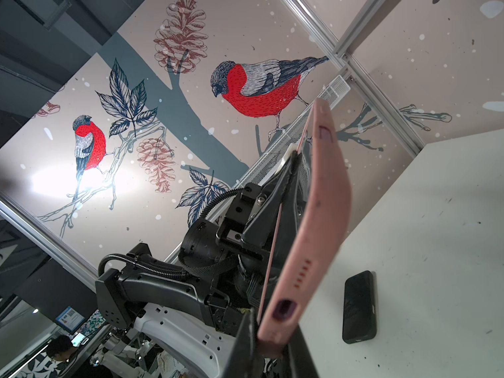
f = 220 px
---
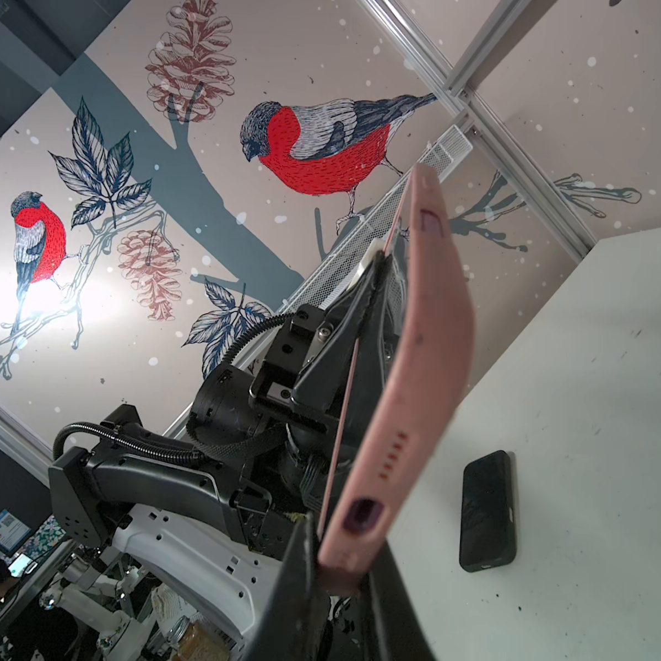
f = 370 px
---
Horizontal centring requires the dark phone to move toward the left.
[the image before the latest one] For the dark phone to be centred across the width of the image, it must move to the left.
